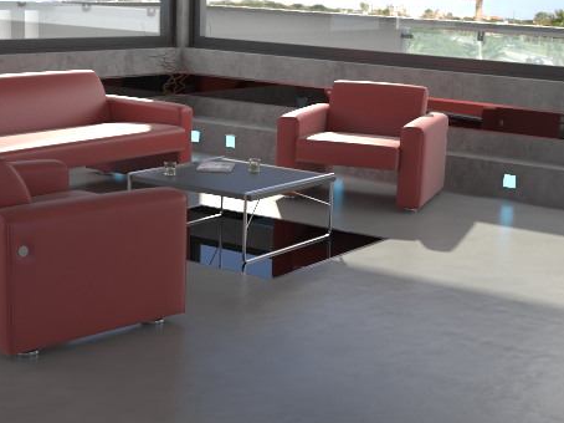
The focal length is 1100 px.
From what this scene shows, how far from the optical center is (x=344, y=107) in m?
9.19

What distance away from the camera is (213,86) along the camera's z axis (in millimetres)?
11158

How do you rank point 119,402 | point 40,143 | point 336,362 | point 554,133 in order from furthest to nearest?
point 554,133 → point 40,143 → point 336,362 → point 119,402

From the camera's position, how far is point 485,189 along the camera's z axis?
30.3 feet

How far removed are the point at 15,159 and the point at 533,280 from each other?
3455 millimetres

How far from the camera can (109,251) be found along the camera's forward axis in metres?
5.13

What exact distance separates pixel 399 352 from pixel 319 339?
0.41 m

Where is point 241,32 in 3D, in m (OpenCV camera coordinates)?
(-0.40, -1.78, 11.09)

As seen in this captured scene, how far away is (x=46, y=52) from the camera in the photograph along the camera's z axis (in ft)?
32.3

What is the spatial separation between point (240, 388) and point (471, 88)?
18.2 feet

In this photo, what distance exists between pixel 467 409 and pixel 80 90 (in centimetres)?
539

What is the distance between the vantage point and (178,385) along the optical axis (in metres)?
4.68

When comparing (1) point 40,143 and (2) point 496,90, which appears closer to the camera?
(1) point 40,143

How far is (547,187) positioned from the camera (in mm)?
8928

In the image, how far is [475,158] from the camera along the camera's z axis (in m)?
9.25

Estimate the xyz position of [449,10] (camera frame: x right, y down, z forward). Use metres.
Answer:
(1.49, -1.78, 9.81)

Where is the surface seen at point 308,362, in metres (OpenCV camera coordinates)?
(0.12, 0.69, 5.02)

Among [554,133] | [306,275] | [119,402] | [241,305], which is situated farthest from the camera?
[554,133]

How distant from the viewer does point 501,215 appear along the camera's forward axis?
8.44 meters

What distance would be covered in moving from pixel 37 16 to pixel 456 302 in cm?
537

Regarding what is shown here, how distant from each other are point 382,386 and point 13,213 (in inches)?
69.2

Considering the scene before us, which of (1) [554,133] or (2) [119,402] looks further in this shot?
(1) [554,133]

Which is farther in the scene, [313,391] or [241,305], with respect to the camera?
[241,305]
